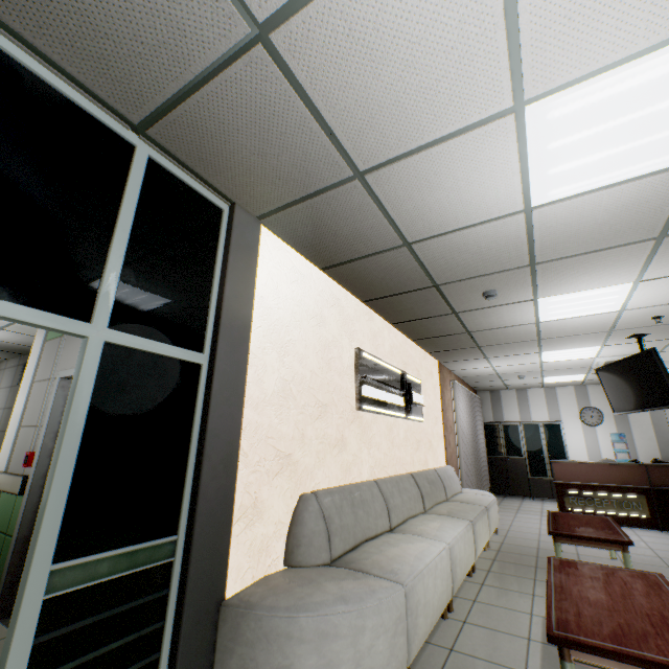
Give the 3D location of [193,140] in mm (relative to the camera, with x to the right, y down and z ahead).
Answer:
(-885, -1221, 2105)

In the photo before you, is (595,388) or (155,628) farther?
(595,388)

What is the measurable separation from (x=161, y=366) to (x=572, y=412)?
11.9 meters

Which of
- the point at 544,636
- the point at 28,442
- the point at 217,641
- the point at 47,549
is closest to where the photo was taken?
the point at 47,549

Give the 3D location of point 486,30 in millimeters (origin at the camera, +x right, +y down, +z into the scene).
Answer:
(693, -1383, 1523)

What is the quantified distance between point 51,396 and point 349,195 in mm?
3611

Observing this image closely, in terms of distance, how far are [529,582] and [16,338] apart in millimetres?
9102

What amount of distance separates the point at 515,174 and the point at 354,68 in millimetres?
1339

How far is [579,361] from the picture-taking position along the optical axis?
24.2 ft

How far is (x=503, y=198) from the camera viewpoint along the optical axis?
8.37ft

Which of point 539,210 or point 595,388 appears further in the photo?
point 595,388

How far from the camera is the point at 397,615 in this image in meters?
2.12

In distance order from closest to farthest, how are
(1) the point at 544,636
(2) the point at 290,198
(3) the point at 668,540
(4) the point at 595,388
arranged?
(2) the point at 290,198, (1) the point at 544,636, (3) the point at 668,540, (4) the point at 595,388

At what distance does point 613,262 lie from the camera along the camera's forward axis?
342 centimetres

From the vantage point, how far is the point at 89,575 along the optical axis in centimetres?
157

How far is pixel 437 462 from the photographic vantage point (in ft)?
21.1

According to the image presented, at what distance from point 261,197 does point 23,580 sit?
2511mm

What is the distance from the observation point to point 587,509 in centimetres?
691

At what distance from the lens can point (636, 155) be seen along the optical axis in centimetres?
216

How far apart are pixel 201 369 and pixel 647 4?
289 centimetres

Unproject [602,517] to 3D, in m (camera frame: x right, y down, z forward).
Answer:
(3.85, 2.64, 4.80)

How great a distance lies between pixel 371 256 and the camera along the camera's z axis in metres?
3.39
